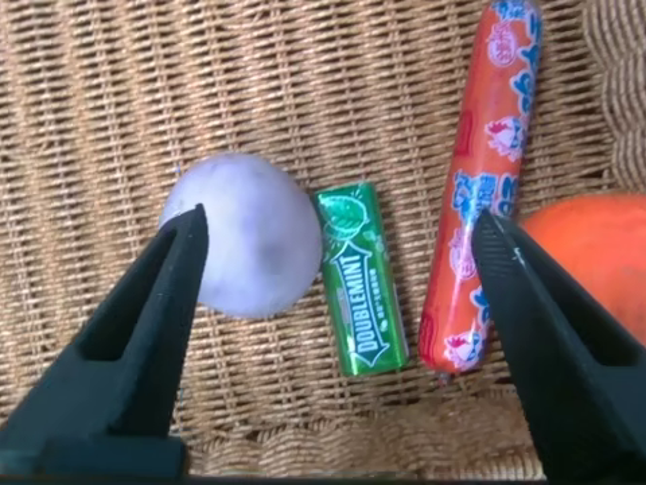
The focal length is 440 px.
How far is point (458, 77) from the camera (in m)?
0.211
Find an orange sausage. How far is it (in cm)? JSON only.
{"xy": [502, 73], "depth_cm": 18.4}
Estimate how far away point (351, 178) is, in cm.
21.2
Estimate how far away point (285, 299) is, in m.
0.176
